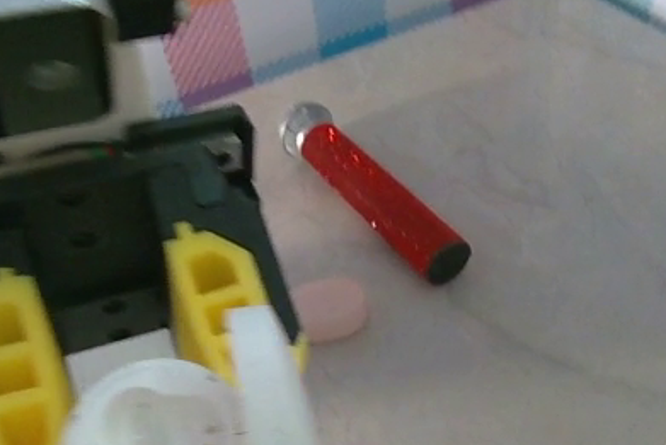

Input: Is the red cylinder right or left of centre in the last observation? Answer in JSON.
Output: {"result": "right"}
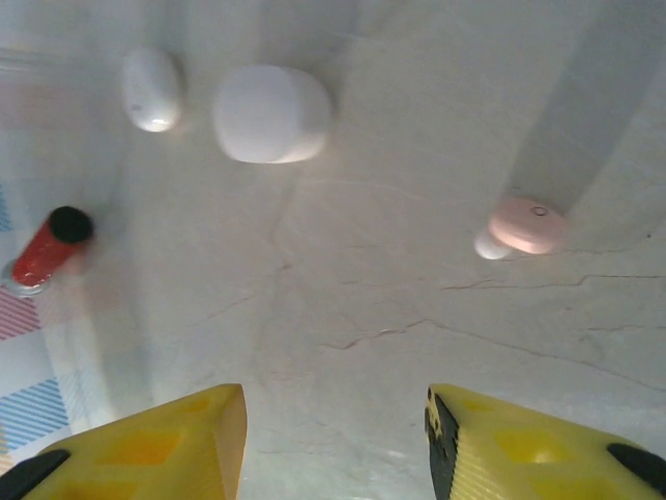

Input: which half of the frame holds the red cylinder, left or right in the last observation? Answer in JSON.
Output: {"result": "left"}
